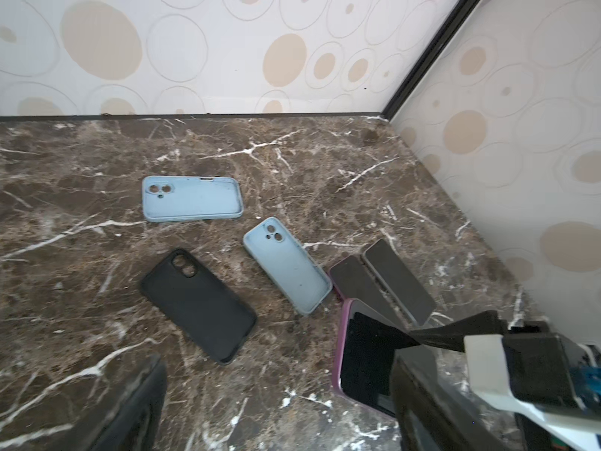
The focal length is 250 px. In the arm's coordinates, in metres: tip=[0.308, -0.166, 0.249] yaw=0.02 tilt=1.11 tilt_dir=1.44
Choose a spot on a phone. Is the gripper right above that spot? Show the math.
Phone: pixel (179, 285)
Where the gripper would land: (212, 404)
Error right in the image ≈ -0.061 m
Error up in the image ≈ 0.123 m
Image right, in the arm's axes = (cos(yaw), sin(yaw)) = (cos(0.02), sin(0.02)) = (1.000, 0.020)
Image up, in the arm's axes = (-sin(yaw), cos(yaw)) = (-0.020, 1.000)
Move = error right × image right + error up × image up = -0.061 × (1.000, 0.020) + 0.123 × (-0.020, 1.000) = (-0.063, 0.122) m
New position = tip + move = (0.308, -0.166) + (-0.063, 0.122) = (0.245, -0.044) m
Length of the move = √((-0.063)² + 0.122²) = 0.137 m
Lined up (within 0.02 m)? 0.137 ≥ 0.02, so no
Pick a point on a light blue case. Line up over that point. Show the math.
Light blue case: pixel (282, 257)
Where the gripper would land: (212, 404)
Error right in the image ≈ 0.084 m
Error up in the image ≈ 0.184 m
Image right, in the arm's axes = (cos(yaw), sin(yaw)) = (cos(0.02), sin(0.02)) = (1.000, 0.020)
Image up, in the arm's axes = (-sin(yaw), cos(yaw)) = (-0.020, 1.000)
Move = error right × image right + error up × image up = 0.084 × (1.000, 0.020) + 0.184 × (-0.020, 1.000) = (0.080, 0.186) m
New position = tip + move = (0.308, -0.166) + (0.080, 0.186) = (0.388, 0.020) m
Length of the move = √(0.080² + 0.186²) = 0.202 m
Lined up before moving (within 0.02 m)? 0.202 ≥ 0.02, so no
